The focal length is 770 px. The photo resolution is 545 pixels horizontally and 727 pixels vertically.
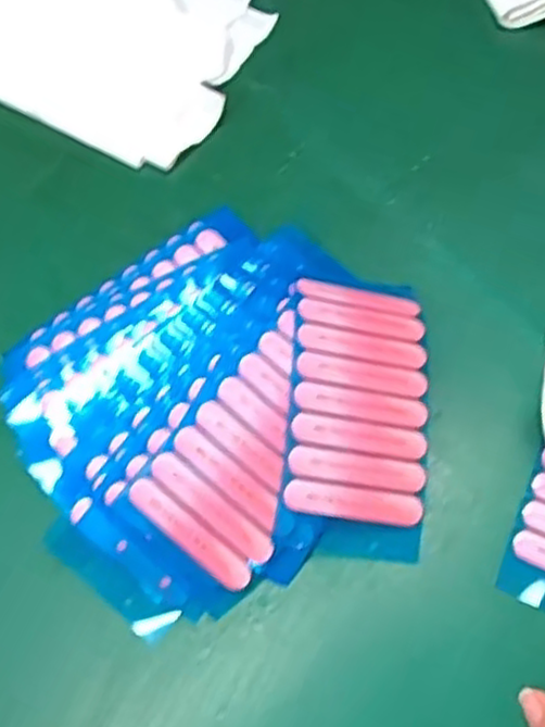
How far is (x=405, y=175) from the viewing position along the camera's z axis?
351 mm

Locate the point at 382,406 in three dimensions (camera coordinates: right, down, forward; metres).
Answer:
(0.041, 0.016, 0.289)

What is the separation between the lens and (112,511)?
27.8 cm

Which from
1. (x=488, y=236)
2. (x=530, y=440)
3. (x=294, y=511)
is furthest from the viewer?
(x=488, y=236)

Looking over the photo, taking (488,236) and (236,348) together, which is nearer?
(236,348)

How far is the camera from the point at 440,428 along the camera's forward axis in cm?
30.6

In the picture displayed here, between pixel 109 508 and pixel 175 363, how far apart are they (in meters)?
0.058

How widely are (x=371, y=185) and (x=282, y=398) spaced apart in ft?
0.411

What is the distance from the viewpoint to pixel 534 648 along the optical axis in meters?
0.271

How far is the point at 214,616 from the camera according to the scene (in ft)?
0.904

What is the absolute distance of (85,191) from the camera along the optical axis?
35.2cm

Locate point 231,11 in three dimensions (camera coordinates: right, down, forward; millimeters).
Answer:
(-21, -182, 392)

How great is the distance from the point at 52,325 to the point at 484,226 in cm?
19.1

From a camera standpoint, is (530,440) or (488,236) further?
(488,236)

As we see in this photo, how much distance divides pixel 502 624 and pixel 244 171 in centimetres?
21.7

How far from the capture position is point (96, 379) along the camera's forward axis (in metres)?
0.297

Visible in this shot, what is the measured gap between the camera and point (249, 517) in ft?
0.894

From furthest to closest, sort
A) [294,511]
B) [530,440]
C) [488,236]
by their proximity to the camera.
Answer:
1. [488,236]
2. [530,440]
3. [294,511]

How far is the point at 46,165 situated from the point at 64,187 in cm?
1.5

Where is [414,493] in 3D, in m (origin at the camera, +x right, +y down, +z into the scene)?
(0.052, 0.047, 0.285)

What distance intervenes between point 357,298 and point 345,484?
0.075 meters

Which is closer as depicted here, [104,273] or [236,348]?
[236,348]

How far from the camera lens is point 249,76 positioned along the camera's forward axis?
0.380m
